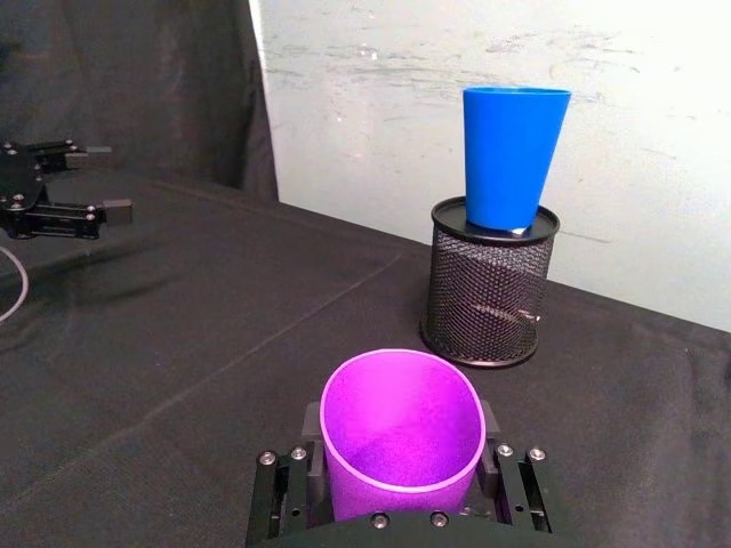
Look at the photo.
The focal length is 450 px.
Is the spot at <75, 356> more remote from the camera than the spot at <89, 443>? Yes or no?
Yes
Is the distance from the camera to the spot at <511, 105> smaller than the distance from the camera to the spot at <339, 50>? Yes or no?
Yes
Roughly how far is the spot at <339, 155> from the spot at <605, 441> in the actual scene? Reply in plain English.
Around 772 millimeters, point to point.
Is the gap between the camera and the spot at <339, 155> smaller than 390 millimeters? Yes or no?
No
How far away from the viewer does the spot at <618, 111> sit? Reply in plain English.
Around 577 millimeters.
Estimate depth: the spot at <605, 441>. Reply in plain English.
It's about 257 millimeters away.
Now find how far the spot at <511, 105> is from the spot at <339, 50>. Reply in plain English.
673 millimeters or so.
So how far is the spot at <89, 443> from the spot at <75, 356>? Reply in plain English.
The distance is about 98 millimeters.
